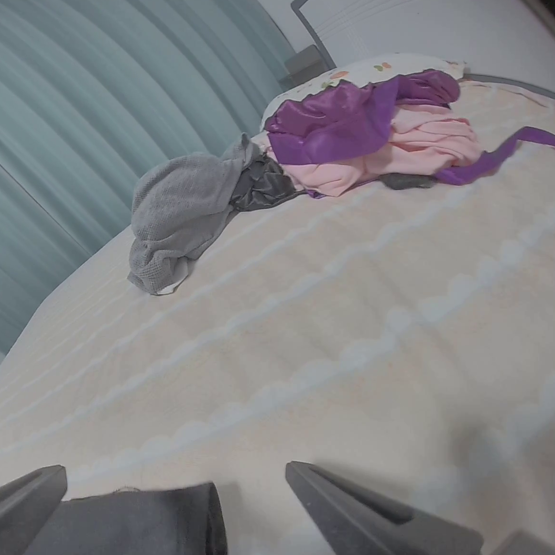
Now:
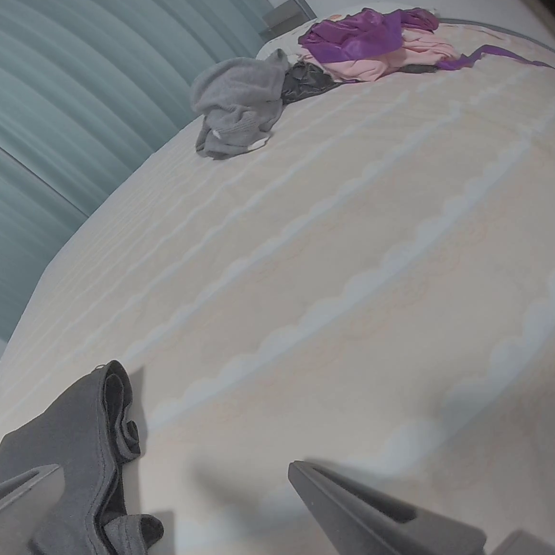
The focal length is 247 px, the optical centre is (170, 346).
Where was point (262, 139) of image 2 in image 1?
[173, 283]
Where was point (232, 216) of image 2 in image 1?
[93, 405]
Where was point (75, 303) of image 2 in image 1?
[21, 391]
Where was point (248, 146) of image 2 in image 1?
[157, 291]
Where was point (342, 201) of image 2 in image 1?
[134, 469]
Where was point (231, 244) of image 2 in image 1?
[75, 443]
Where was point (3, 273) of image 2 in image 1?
[6, 291]
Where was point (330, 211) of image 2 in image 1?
[121, 474]
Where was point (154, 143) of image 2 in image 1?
hidden
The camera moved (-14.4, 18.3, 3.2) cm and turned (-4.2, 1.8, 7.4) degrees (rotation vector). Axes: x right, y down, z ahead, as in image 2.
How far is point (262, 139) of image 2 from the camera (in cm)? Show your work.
In image 1: (173, 283)
Lens distortion: too large to triangulate
Estimated depth ~ 26.5 cm
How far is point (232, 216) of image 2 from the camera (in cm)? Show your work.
In image 1: (93, 405)
Lens distortion: too large to triangulate
Estimated depth ~ 22.5 cm
